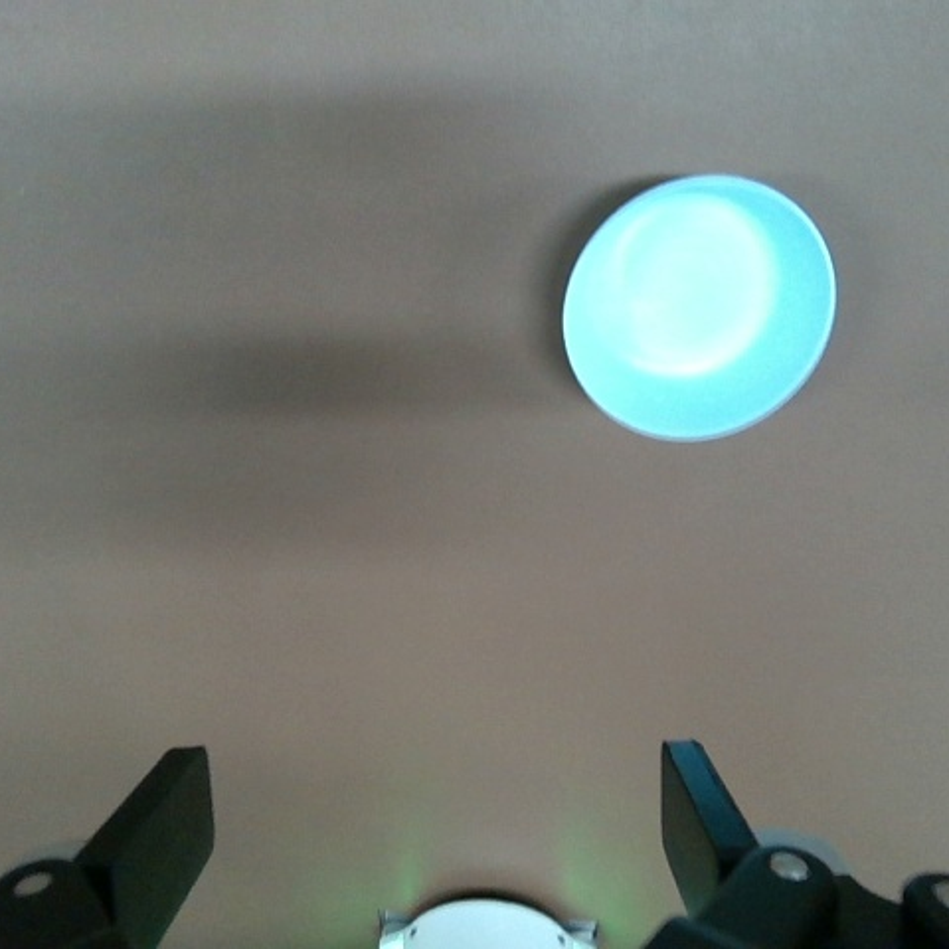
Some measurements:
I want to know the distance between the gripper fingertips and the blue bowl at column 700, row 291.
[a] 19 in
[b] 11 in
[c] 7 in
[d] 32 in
b
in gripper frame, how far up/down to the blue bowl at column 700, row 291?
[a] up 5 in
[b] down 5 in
a
